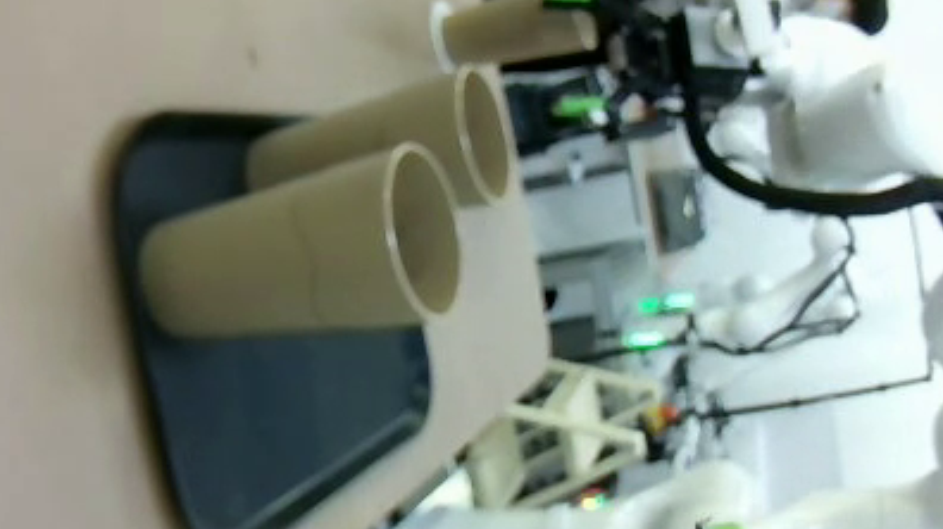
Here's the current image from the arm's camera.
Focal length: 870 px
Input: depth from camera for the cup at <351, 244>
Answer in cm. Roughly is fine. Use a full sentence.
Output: The cup at <351, 244> has a depth from the camera of 39 cm.
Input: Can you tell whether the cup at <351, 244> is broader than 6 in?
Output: no
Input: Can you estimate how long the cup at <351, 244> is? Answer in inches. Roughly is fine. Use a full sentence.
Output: From one end to the other, the cup at <351, 244> is roughly 7 in.
